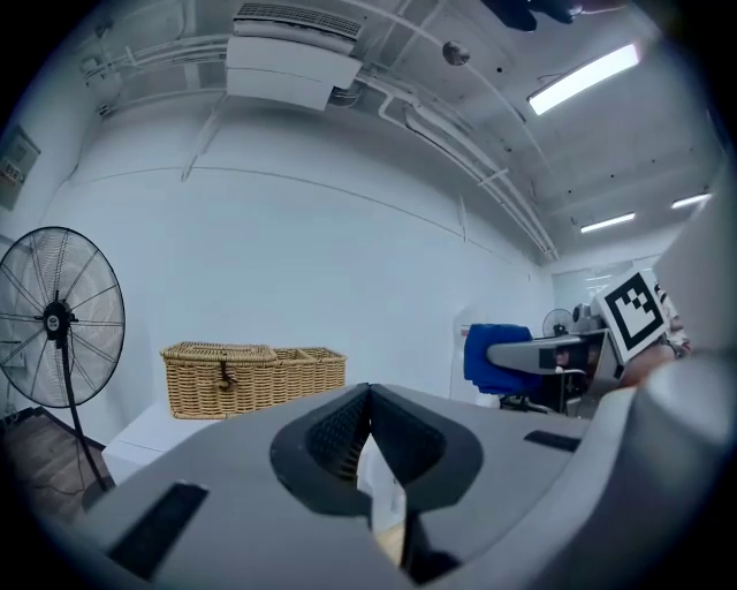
<question>Roughly how far is the point at (501, 290) from the point at (373, 287) in the actual scene? [feet] Tell me briefly.</question>
<answer>Around 6.9 ft.</answer>
<question>How far into the scene is the point at (423, 229), counting from the camera? [feet] Tell me briefly.</question>
<answer>The depth is 5.2 ft.</answer>
<question>How far back from the lens is the point at (430, 171)? [feet] Tell me briefly.</question>
<answer>6.1 ft.</answer>
<question>Guess how far the point at (318, 152) is from the lens. [feet] Tell me briefly.</question>
<answer>The camera is 4.0 ft from the point at (318, 152).</answer>
